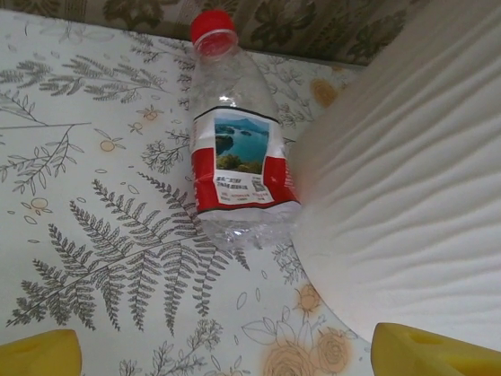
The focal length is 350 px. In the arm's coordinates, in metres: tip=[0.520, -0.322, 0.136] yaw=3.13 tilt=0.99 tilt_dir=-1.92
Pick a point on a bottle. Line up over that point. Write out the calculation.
Bottle: at (246, 201)
Spot straight below the gripper: (129, 366)
Error right in the picture: about 0.056 m
Error up in the picture: about 0.094 m
Picture right, in the arm's axes = (cos(yaw), sin(yaw)) = (cos(3.13), sin(3.13)) = (-1.000, 0.012)
Picture up, in the arm's axes = (-sin(yaw), cos(yaw)) = (-0.012, -1.000)
Move = error right * picture right + error up * picture up = 0.056 * (-1.000, 0.012) + 0.094 * (-0.012, -1.000) = (-0.057, -0.093) m
New position = tip + move = (0.520, -0.322) + (-0.057, -0.093) = (0.463, -0.415) m
Length of the move = sqrt((-0.057)^2 + (-0.093)^2) = 0.109 m
Lined up before the move (within 0.02 m)? 0.109 >= 0.02, so no
